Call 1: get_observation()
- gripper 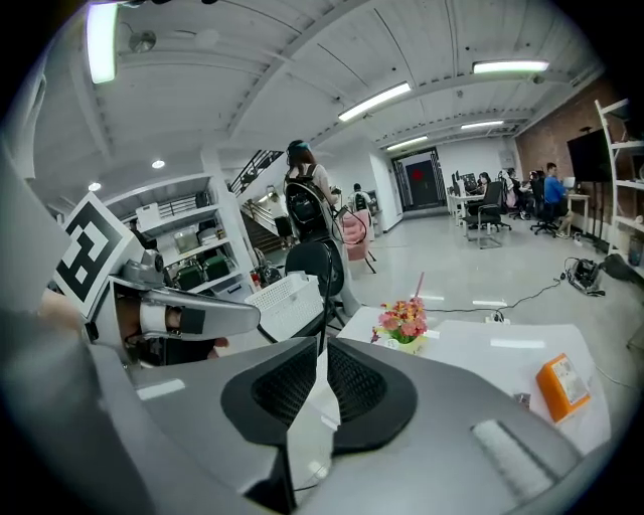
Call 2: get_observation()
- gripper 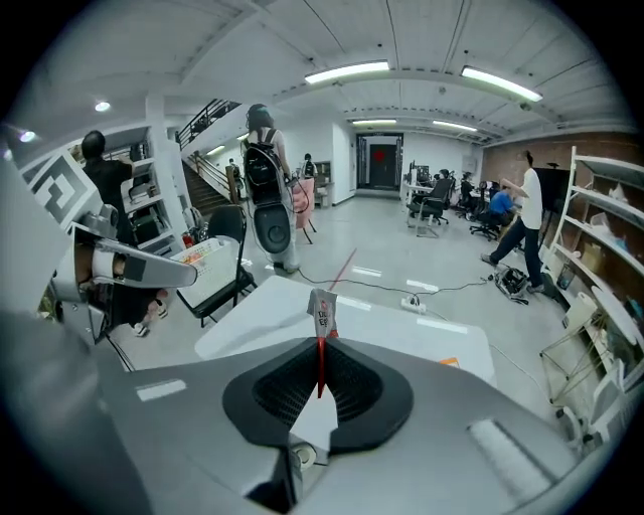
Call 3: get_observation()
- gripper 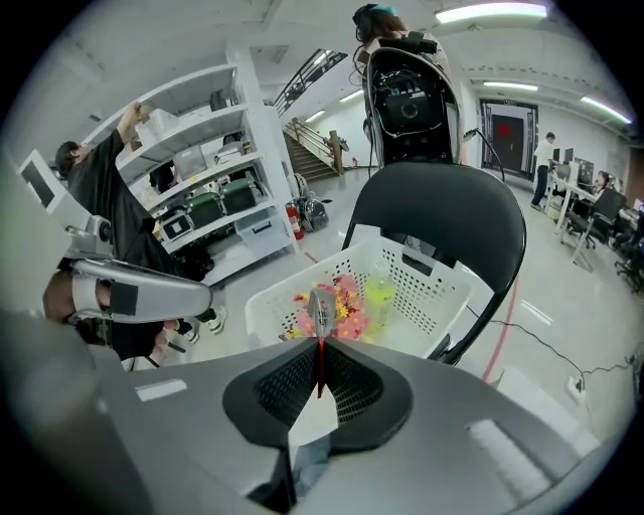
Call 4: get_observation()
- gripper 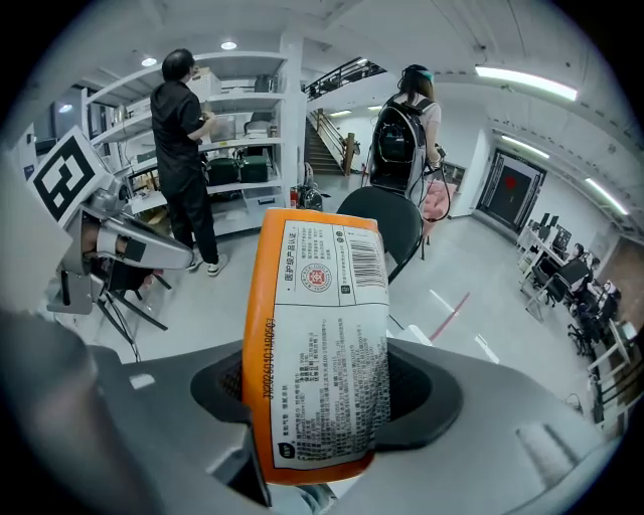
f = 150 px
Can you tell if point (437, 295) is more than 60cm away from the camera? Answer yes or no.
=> Yes.
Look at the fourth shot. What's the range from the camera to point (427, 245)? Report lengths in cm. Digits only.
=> 184
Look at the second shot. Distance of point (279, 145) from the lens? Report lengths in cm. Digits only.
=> 103
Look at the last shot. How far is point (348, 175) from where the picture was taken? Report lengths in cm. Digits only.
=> 415
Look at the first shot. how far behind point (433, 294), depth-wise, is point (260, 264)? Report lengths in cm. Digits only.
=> 155
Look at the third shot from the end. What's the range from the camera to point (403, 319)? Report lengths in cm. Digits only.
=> 50
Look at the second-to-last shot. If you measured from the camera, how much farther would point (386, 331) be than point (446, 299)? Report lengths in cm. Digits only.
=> 13
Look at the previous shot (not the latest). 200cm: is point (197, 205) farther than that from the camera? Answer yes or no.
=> No.
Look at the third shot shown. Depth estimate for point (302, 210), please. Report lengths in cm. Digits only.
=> 178
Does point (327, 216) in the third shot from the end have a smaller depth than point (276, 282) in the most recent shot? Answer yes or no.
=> No.
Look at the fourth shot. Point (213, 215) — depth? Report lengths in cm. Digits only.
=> 159
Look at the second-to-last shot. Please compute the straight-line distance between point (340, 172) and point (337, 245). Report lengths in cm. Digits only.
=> 344
